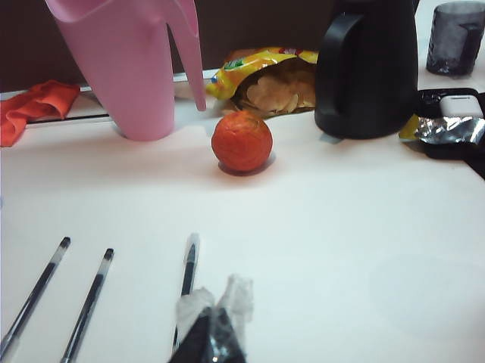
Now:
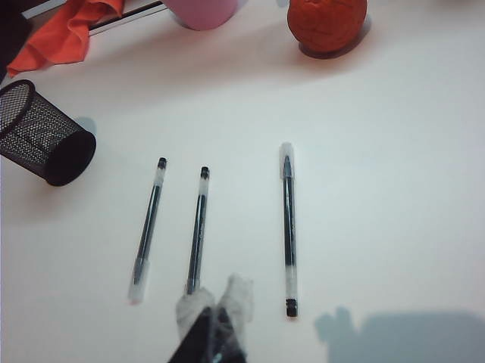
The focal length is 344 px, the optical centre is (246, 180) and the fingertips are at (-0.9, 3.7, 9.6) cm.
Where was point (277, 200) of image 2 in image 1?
[176, 282]
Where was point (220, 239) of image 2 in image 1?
[109, 316]
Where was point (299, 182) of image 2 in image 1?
[200, 268]
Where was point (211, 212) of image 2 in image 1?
[105, 291]
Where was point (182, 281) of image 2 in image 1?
[54, 362]
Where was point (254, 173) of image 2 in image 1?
[159, 257]
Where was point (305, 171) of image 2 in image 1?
[207, 258]
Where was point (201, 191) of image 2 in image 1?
[100, 271]
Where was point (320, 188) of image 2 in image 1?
[219, 274]
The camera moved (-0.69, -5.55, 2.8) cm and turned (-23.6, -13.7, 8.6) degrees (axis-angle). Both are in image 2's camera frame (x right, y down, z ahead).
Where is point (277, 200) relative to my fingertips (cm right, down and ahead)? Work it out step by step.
In image 1: (176, 282)
Lens distortion: small
Corrected for the turn = (176, 282) rotated by (23.6, 13.7, -8.6) degrees = (266, 139)
Disparity in y = 139 - 200 = -61 px
Pixels from centre = 139 - 180 = -41 px
Depth = (focal length × move down - pixels from centre × move ahead) / disparity = (344 × (-5.55) - (-41) × 2.8) / (-61) = (-1909.2 - (-114.8)) / (-61) = -1794.4 / (-61) = 29.4 cm
Right of the camera = (x - centre x) × depth / focal length = (277 - 246) × 29.4 / 344 = 2.6 cm
Down from the camera = (y - centre y) × depth / focal length = (200 - 180) × 29.4 / 344 = 1.7 cm
From the fingertips = (right, down, depth) - fingertips = (2.6, 1.7, 29.4) - (-0.9, 3.7, 9.6) = (3.5, -2.0, 19.8) cm
Between the fingers? no
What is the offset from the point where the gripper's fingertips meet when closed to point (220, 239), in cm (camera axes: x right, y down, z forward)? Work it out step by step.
In image 1: (109, 316)
Lens distortion: small
Corrected for the turn = (109, 316) rotated by (23.6, 13.7, -8.6) degrees = (214, 175)
Disparity in y = 175 - 239 = -64 px
Pixels from centre = 175 - 180 = -5 px
Depth = (focal length × move down - pixels from centre × move ahead) / disparity = (344 × (-5.55) - (-5) × 2.8) / (-64) = (-1909.2 - (-14)) / (-64) = -1895.2 / (-64) = 29.6 cm
Right of the camera = (x - centre x) × depth / focal length = (220 - 246) × 29.6 / 344 = -2.2 cm
Down from the camera = (y - centre y) × depth / focal length = (239 - 180) × 29.6 / 344 = 5.1 cm
From the fingertips = (right, down, depth) - fingertips = (-2.2, 5.1, 29.6) - (-0.9, 3.7, 9.6) = (-1.3, 1.4, 20.0) cm
Between the fingers? no
